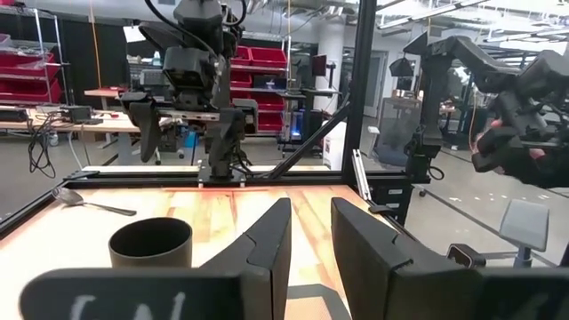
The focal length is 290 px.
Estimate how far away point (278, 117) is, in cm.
407.8
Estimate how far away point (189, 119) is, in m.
0.402
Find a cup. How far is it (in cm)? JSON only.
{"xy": [148, 244], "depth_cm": 31.6}
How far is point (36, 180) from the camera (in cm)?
273.5
